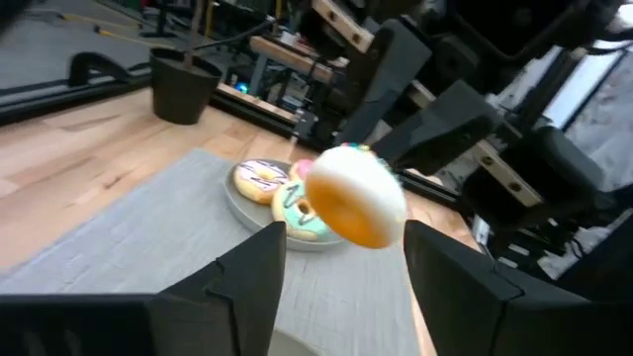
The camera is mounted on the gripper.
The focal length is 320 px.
Q: Between pixel (x=572, y=30) and pixel (x=128, y=42), what's the distance? Use m. Tell me briefly.
A: I get 4.387 meters.
Q: camera to pixel (x=289, y=284) distance pls
Use m. Tell me briefly.
A: It's roughly 0.343 meters from the lens.
Q: I'm wondering how far pixel (x=97, y=242) is from pixel (x=289, y=284). Use m. Tell me briefly.
A: That's roughly 0.187 meters.
